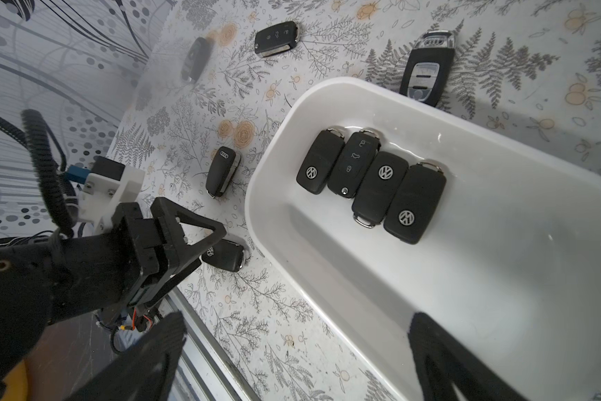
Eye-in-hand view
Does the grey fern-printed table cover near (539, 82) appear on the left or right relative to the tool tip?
right
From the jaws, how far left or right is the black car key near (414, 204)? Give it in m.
right 0.100 metres
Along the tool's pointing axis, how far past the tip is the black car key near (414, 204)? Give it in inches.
4.5 inches
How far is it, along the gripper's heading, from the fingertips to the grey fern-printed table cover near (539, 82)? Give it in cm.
14.8 centimetres
